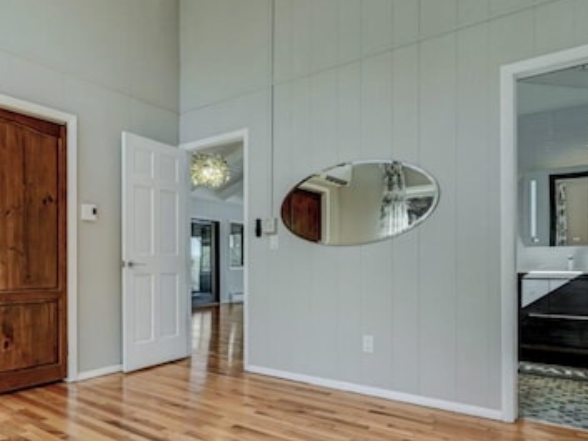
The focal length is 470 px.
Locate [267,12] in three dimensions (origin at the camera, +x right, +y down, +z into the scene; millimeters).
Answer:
(-257, -1747, 4091)

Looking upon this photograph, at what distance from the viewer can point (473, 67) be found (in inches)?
126

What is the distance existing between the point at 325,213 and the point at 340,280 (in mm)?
514

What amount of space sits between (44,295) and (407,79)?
10.0ft

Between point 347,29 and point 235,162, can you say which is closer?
point 347,29

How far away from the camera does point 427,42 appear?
3362 millimetres

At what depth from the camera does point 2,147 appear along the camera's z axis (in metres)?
3.10

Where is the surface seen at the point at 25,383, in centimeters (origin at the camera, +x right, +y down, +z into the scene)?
(-197, 120, 312)

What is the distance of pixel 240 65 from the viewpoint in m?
4.19

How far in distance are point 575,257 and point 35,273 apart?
5096 mm

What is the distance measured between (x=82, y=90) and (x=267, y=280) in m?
2.16

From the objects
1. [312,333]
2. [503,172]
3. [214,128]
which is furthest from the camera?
[214,128]

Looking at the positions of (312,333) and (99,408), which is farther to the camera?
(312,333)

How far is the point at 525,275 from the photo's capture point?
4847 mm

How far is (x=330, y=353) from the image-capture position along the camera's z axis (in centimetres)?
354

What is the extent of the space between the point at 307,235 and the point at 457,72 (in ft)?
4.86

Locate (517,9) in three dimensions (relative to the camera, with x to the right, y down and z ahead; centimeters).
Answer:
(129, -124, 310)

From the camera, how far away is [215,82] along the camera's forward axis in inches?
171

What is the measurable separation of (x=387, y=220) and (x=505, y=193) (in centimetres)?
73

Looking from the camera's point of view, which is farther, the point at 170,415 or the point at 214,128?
the point at 214,128

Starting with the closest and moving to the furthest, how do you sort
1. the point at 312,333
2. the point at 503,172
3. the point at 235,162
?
1. the point at 503,172
2. the point at 312,333
3. the point at 235,162

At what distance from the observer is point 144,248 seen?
3944mm

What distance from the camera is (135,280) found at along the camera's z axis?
12.6 feet
